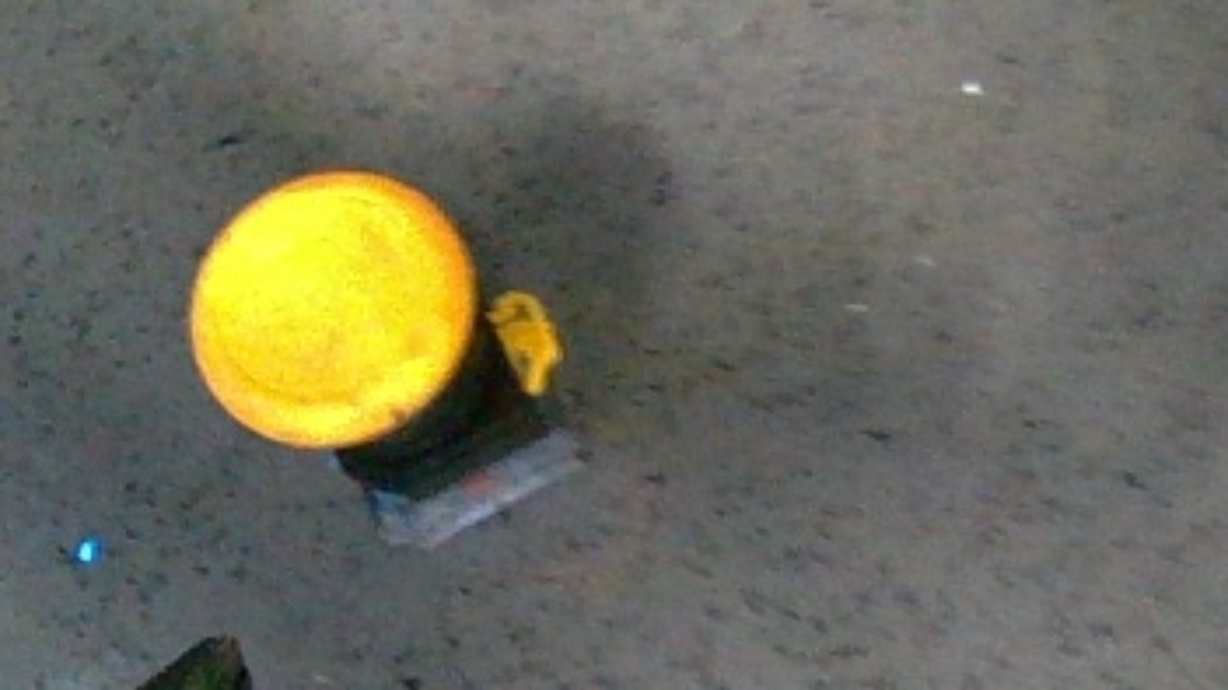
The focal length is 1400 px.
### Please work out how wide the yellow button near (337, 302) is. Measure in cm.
3.8 cm

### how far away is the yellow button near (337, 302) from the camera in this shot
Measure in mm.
Depth: 183 mm.

